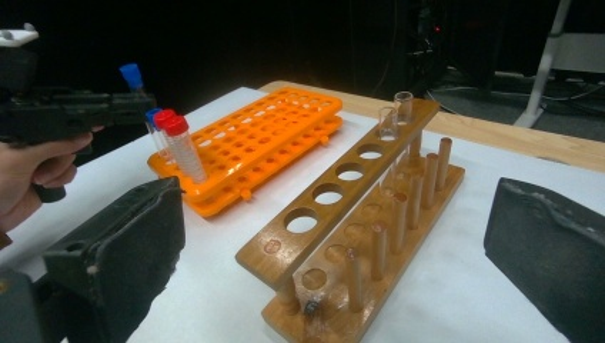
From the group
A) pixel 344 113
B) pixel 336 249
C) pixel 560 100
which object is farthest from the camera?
pixel 560 100

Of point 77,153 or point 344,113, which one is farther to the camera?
point 344,113

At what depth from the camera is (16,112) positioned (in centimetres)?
25.4

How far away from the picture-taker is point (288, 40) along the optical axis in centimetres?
163.1

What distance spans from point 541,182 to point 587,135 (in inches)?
57.34

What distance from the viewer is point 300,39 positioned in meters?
1.65

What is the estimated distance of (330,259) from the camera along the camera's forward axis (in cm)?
25.9

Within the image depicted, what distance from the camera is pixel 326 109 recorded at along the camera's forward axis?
41.4cm

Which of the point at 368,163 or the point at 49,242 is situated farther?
the point at 49,242

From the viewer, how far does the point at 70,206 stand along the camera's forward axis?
409mm

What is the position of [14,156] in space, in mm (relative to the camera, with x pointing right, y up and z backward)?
(-247, 13, -265)

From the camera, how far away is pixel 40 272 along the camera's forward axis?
32.1 centimetres

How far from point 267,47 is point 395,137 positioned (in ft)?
4.72

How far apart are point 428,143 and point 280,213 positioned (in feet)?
0.87

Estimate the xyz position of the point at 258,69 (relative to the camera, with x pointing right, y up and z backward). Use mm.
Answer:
(-211, 498, -1519)

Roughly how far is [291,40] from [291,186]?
1.45m

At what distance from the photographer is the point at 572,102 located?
1546 mm

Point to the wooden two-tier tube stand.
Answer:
(357, 215)
